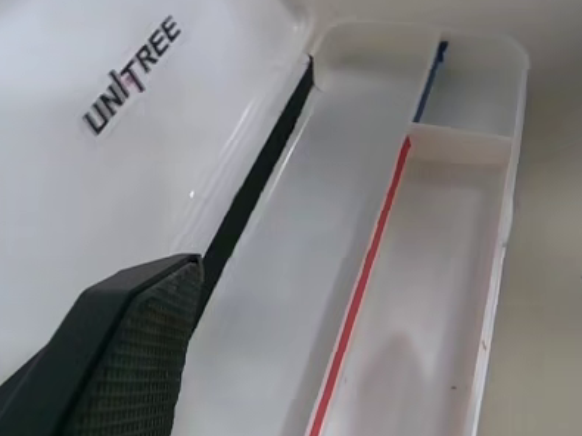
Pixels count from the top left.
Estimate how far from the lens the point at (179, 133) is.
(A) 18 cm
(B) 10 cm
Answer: A
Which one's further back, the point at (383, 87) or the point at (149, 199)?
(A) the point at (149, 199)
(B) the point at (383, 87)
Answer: B
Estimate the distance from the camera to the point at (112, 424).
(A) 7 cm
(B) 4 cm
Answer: A
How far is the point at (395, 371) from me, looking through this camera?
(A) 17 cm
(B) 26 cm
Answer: A
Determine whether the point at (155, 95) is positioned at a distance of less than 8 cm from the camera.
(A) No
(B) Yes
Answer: A
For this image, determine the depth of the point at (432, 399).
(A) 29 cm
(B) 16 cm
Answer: B
